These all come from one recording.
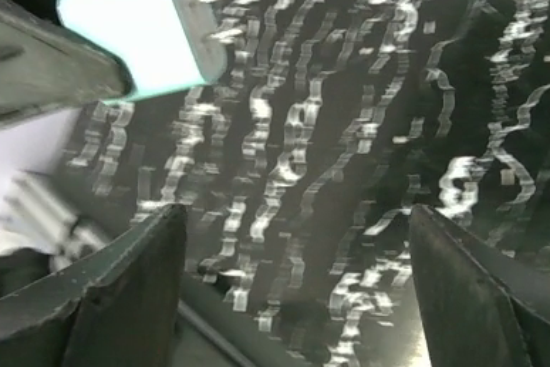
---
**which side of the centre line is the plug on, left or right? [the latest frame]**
Left

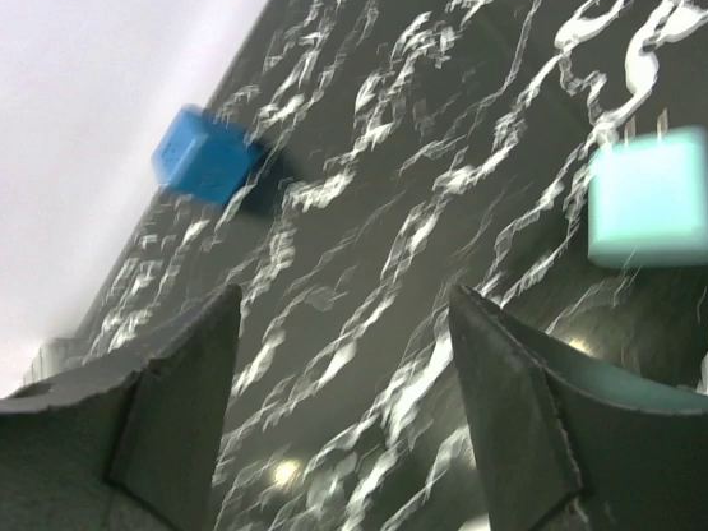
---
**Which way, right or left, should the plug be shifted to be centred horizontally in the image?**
Left

